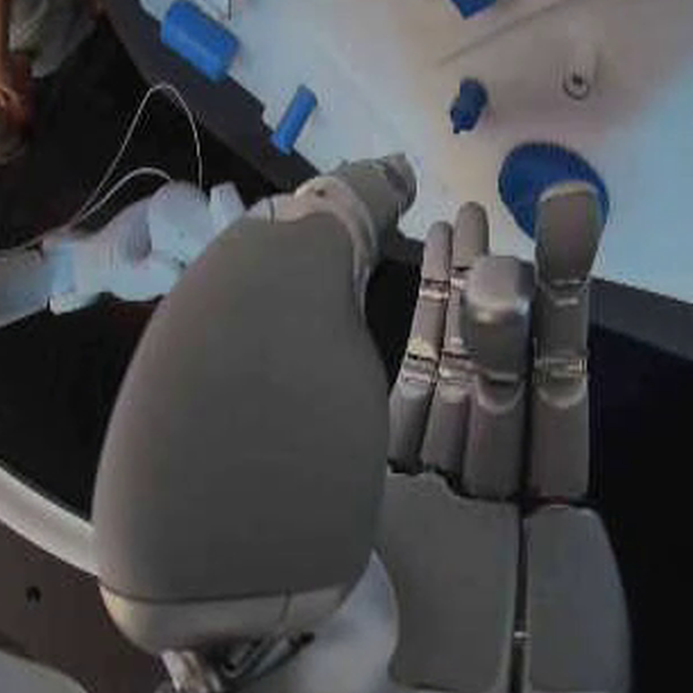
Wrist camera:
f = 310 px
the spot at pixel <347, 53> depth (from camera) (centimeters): 13.4
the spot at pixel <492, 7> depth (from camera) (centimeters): 6.6
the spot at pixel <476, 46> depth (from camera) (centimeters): 9.0
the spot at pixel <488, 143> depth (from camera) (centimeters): 13.7
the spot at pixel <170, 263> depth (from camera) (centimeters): 34.3
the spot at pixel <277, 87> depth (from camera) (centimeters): 20.8
